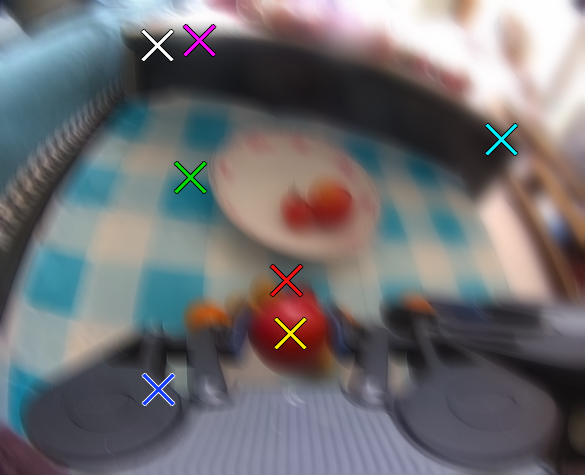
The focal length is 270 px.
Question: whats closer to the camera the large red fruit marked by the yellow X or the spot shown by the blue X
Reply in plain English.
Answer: The spot shown by the blue X is nearer the lens.

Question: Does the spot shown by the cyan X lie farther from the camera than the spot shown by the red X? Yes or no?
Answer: Yes.

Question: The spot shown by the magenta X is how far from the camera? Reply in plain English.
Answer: Maybe 229 millimetres.

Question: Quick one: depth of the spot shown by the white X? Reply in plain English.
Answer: Around 229 millimetres.

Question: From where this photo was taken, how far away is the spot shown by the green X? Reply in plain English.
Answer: 285 millimetres from the camera.

